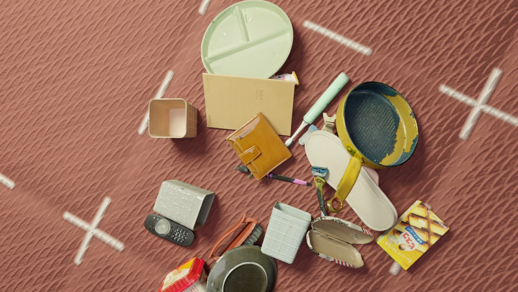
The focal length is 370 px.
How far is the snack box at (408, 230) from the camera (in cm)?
85.7
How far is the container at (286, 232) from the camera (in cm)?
87.0
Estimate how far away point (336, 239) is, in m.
0.794
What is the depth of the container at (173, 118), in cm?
89.5
